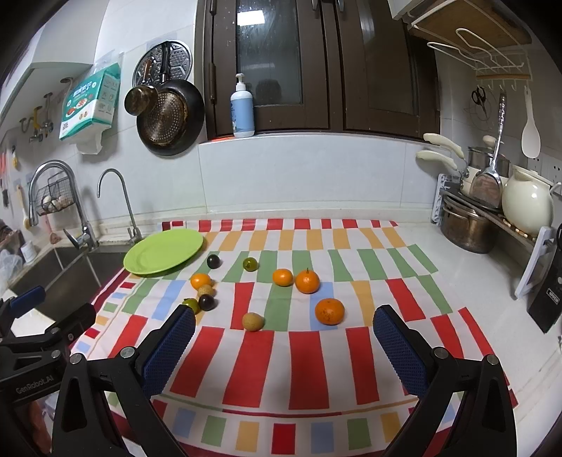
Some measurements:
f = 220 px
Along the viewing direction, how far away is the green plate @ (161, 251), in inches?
19 in
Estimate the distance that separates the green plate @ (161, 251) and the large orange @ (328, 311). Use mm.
439 mm
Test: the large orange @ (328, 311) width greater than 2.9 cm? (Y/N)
Y
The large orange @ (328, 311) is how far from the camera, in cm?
28 cm
